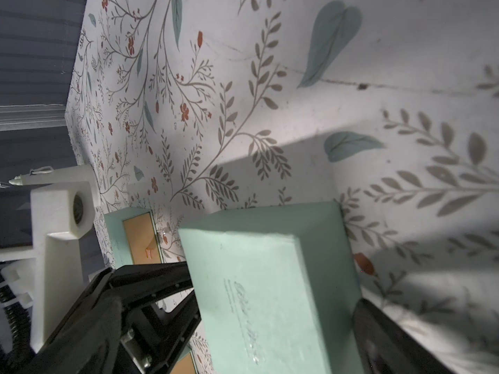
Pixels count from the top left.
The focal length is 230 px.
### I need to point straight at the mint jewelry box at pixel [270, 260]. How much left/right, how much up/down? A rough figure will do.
Right by 1 centimetre; up by 2 centimetres

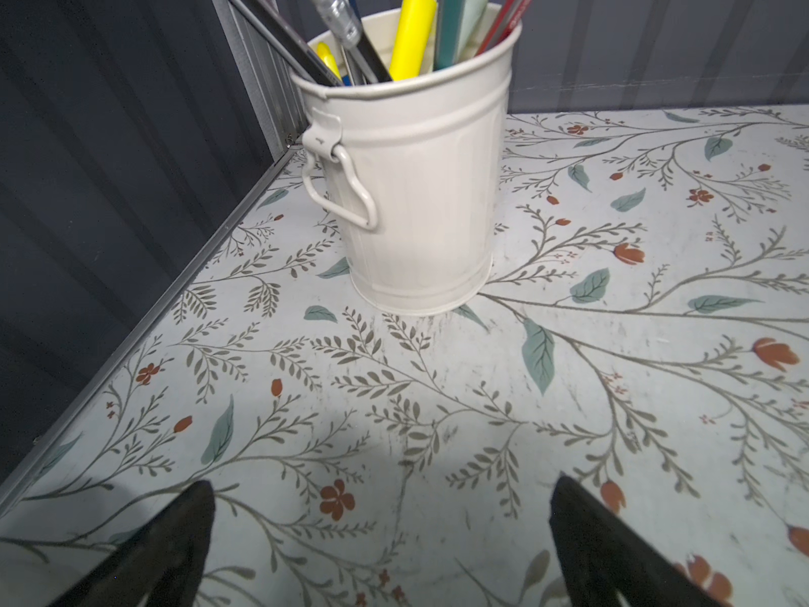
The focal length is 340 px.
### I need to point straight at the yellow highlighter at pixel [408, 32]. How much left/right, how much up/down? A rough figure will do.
Right by 1 centimetre; up by 12 centimetres

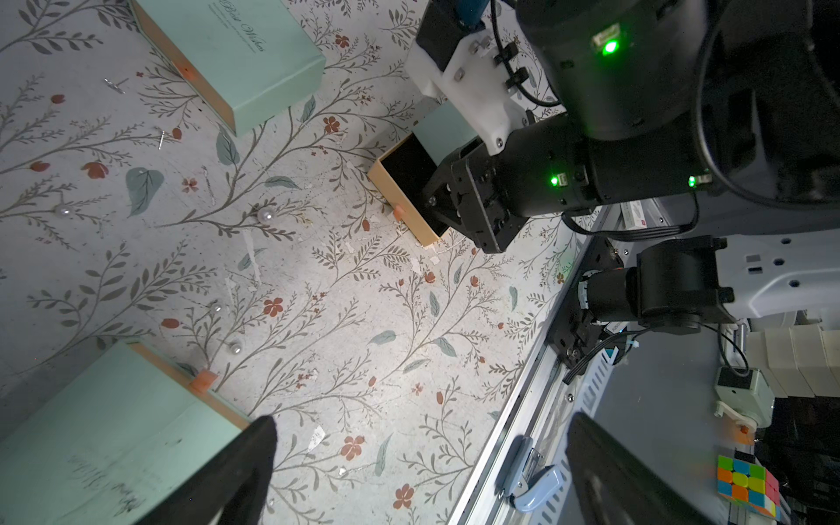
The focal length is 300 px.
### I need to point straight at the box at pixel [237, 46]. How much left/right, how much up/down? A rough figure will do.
Left by 13 centimetres; up by 12 centimetres

